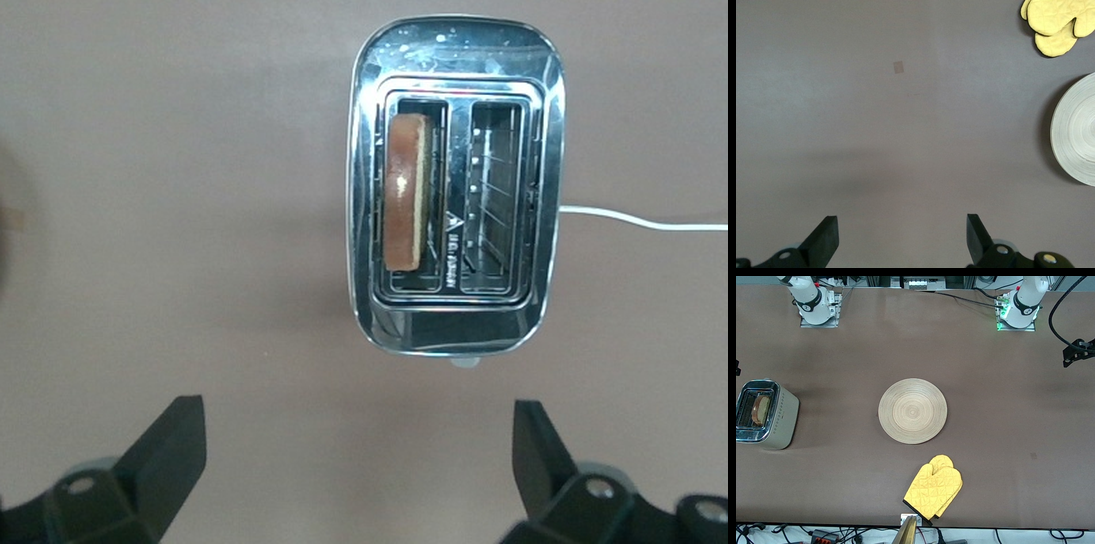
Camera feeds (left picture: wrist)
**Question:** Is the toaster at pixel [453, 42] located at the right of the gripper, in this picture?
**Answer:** Yes.

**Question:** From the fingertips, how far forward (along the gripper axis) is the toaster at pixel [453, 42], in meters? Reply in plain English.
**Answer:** Depth-wise, along the approach, the toaster at pixel [453, 42] lies in front of the fingers by 0.214 meters.

